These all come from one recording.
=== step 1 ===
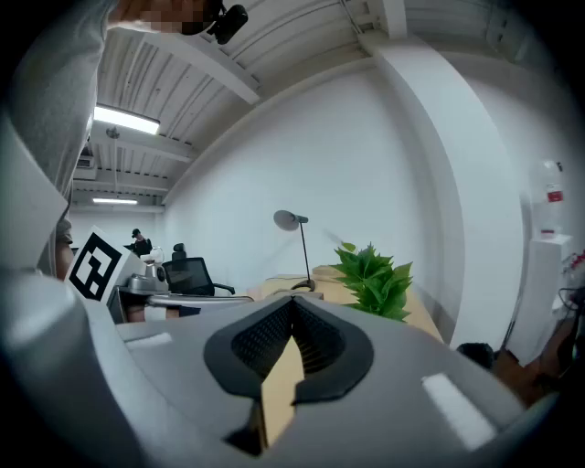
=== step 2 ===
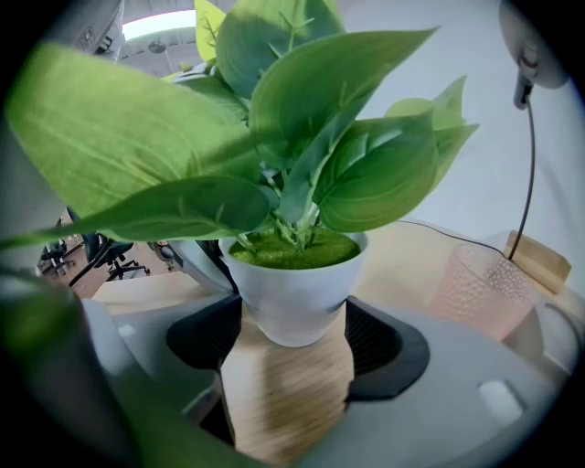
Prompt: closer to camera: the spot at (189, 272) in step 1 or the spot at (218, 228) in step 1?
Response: The spot at (189, 272) in step 1

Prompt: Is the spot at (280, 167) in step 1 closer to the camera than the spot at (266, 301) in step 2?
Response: No

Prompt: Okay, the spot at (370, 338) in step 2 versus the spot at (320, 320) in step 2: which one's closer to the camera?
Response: The spot at (370, 338) in step 2

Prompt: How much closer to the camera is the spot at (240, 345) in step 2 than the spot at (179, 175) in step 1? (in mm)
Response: 2145 millimeters

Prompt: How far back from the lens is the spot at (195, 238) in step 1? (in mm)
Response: 2019 millimeters

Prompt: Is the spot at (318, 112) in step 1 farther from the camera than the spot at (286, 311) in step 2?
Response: Yes

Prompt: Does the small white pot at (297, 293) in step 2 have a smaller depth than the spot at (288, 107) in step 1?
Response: Yes

